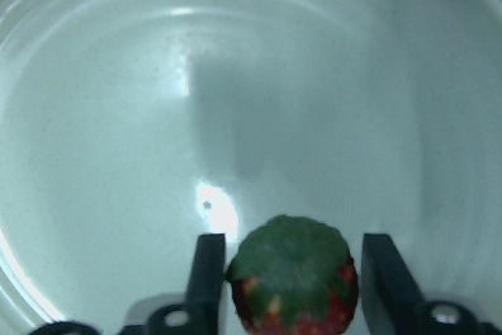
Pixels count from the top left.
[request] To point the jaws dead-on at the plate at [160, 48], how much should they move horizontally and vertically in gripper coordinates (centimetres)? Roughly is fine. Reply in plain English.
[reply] To center the plate at [160, 48] on the tool axis, the gripper moves 4 cm to the left and 6 cm up.
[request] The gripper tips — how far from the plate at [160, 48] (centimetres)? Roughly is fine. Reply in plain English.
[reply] The straight-line distance between the gripper tips and the plate at [160, 48] is 7 cm.
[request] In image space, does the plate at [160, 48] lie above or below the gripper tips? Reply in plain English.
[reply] In the shot, the plate at [160, 48] is above the gripper tips.
